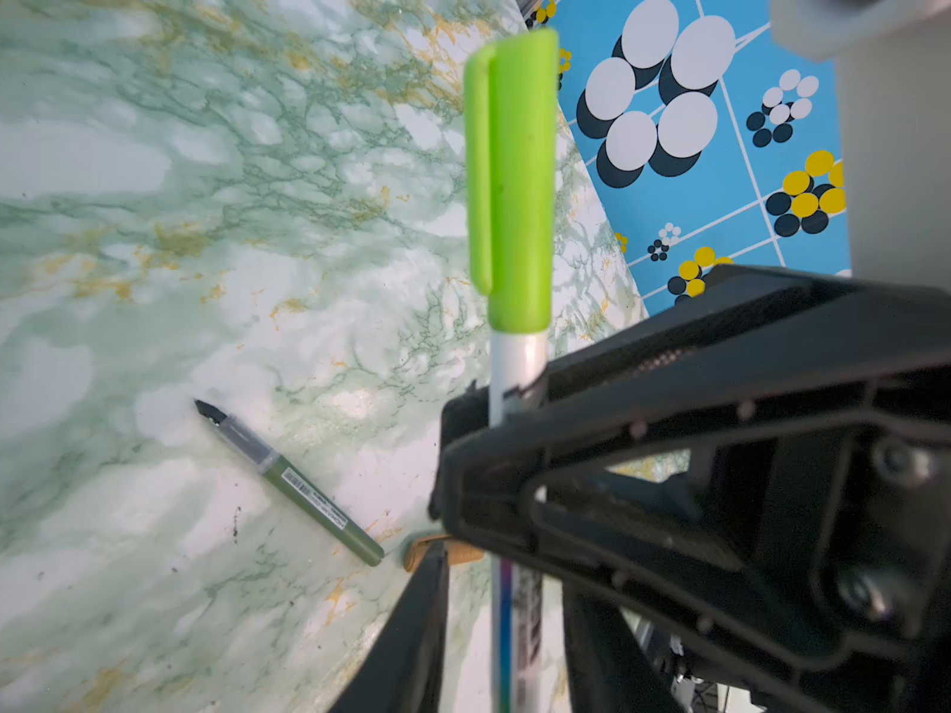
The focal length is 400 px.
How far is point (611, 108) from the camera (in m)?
0.606
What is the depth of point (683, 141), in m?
0.565
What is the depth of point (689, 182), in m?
0.576
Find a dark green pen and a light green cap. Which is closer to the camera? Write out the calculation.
Dark green pen: at (274, 466), depth ≈ 19.7 cm
Light green cap: at (512, 70), depth ≈ 5.6 cm
Depths: 5.6 < 19.7
Answer: light green cap
